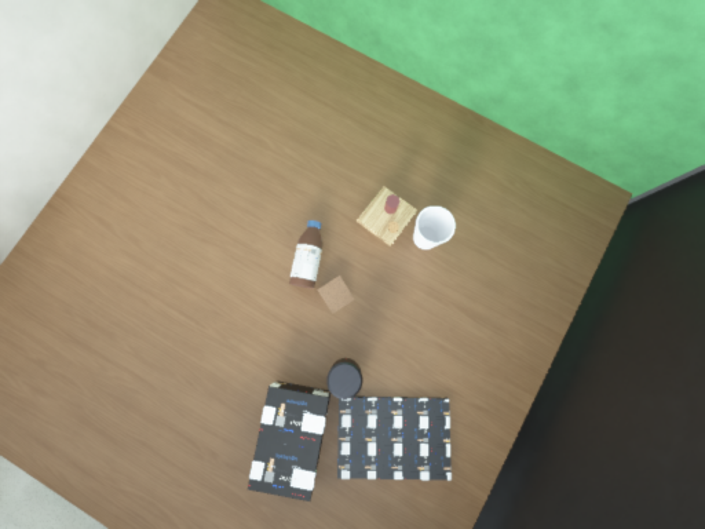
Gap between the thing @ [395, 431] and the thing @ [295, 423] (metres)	0.02m
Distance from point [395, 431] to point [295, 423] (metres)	0.21m
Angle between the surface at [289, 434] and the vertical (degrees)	90 degrees
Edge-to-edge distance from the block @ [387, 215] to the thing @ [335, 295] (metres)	0.12m
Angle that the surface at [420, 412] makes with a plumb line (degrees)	90 degrees
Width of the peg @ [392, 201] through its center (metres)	0.03m
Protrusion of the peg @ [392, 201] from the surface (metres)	0.05m
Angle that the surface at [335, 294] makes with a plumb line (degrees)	63 degrees
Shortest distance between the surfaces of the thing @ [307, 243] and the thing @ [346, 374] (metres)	0.16m
